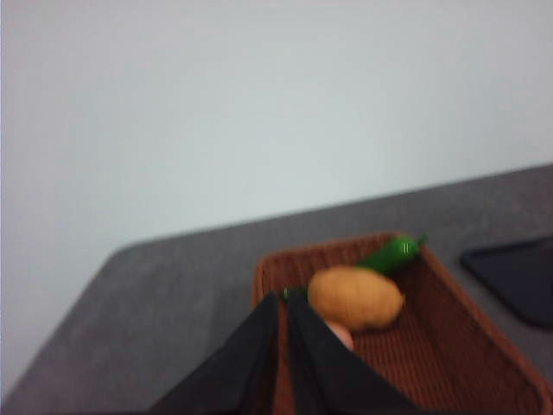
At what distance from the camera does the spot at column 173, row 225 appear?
The depth is 76.1 cm.
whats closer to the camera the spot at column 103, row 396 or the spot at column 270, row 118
The spot at column 103, row 396, it seems.
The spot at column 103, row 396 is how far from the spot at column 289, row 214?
approx 46.4 cm
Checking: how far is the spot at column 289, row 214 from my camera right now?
About 77.9 cm from the camera.
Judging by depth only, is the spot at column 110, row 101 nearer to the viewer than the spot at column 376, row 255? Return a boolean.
false
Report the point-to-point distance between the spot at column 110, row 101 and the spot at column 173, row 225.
I'd say 24.6 cm.
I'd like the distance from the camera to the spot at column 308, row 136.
It's about 73.8 cm away.
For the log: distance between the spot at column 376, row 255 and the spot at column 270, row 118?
~37.3 cm
